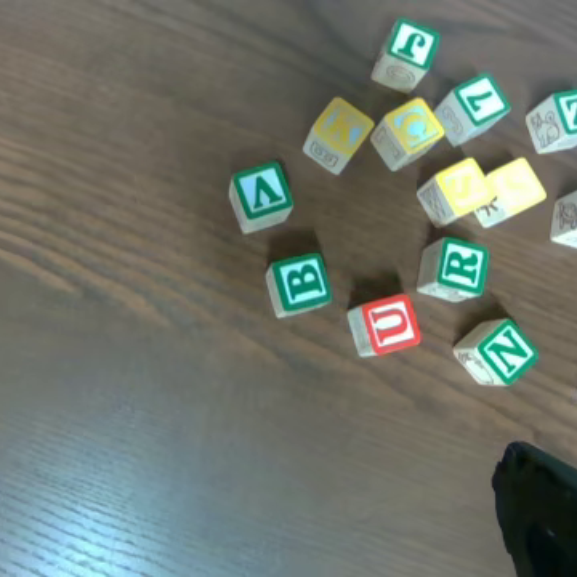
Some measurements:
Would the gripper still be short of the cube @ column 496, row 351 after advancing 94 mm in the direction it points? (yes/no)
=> yes
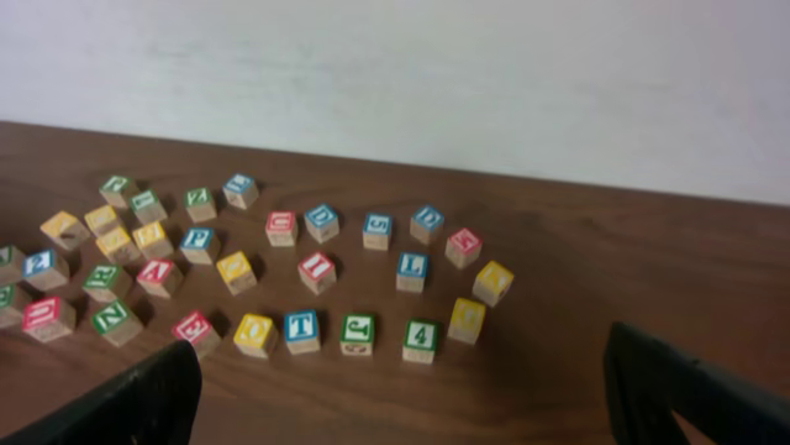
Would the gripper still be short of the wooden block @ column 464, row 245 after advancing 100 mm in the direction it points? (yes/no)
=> yes
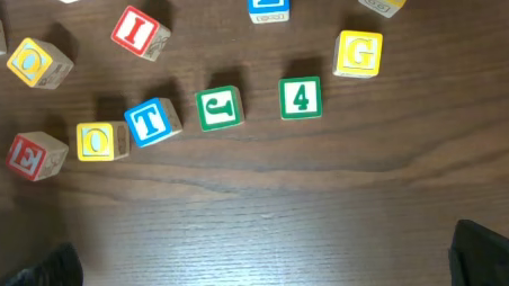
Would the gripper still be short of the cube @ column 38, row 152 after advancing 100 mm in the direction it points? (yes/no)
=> yes
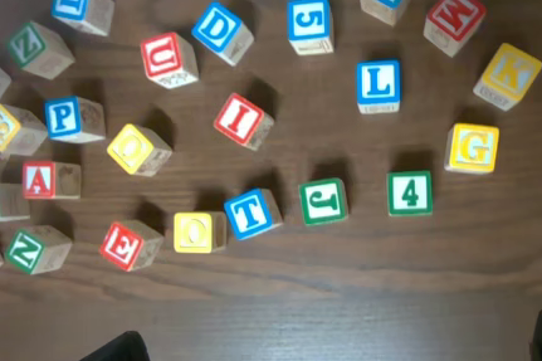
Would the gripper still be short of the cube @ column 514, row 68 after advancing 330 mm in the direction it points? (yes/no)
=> no
